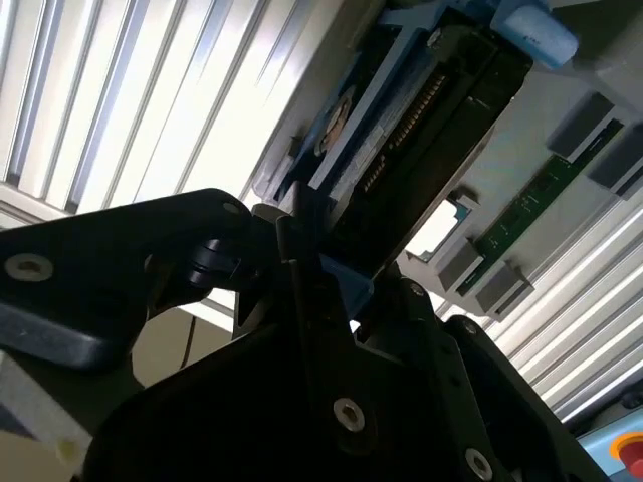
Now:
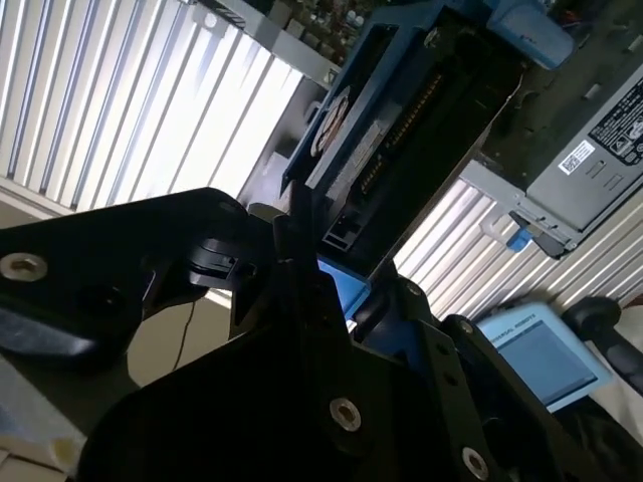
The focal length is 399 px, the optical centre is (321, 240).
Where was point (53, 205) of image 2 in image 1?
out of view
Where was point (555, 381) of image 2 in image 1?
out of view
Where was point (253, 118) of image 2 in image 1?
out of view
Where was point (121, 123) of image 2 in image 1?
out of view
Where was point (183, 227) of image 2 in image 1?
on the gripper
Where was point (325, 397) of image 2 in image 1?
on the gripper
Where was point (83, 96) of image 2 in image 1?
out of view
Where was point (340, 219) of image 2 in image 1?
moved
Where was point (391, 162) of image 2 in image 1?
moved
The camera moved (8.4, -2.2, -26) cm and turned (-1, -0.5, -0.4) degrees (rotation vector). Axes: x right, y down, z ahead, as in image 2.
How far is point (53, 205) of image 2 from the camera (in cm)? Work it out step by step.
In image 1: out of view, so can't triangulate
Depth ≈ 52.1 cm
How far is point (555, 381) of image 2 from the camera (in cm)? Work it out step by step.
In image 1: out of view, so can't triangulate
Depth ≈ 60.7 cm
